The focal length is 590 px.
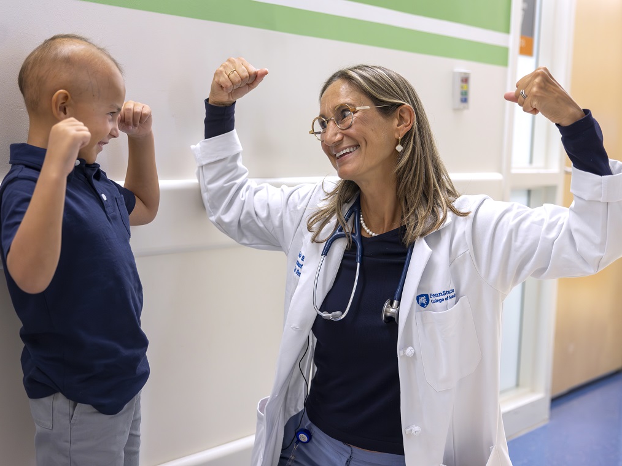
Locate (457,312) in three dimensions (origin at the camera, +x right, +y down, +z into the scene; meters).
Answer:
(0.35, 0.19, 1.44)

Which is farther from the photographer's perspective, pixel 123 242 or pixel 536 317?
pixel 536 317

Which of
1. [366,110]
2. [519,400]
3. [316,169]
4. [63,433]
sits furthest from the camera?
[519,400]

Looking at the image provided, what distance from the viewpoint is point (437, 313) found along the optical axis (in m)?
1.43

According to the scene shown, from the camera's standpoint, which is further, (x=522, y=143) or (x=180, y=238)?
(x=522, y=143)

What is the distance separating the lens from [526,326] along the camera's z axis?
3.01m

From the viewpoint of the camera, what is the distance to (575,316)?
10.7 ft

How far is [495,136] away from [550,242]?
134 centimetres

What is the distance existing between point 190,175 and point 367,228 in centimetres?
55

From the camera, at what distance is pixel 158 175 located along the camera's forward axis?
65.2 inches

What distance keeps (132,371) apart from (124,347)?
0.06 metres

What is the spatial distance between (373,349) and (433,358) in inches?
5.7

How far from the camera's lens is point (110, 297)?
1.21m

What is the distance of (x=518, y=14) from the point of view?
2.59 metres

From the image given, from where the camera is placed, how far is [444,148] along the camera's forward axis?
2407 mm

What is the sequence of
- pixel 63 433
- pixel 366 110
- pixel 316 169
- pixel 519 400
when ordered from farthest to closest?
pixel 519 400 → pixel 316 169 → pixel 366 110 → pixel 63 433

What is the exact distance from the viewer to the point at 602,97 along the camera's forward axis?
10.4 feet

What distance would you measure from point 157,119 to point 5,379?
77 centimetres

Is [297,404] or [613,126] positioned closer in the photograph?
[297,404]

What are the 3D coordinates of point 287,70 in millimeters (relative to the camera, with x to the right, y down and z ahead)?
(-77, -520, 1899)

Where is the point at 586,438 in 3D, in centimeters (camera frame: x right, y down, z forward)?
(126, 94, 276)

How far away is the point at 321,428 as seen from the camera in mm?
1534

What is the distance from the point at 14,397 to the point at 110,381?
381 mm
